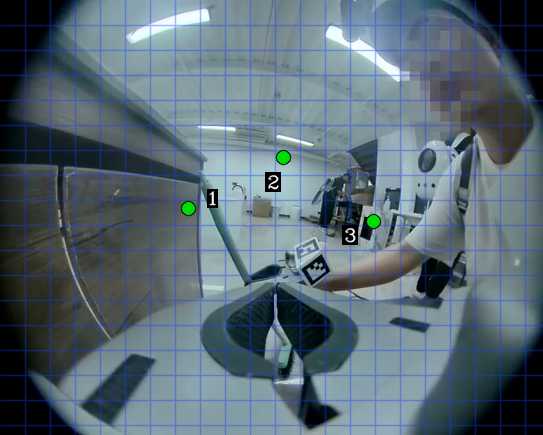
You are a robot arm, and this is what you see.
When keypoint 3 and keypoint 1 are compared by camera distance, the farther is keypoint 3.
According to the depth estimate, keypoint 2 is 15 feet from the camera.
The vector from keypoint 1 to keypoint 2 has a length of 16 feet.
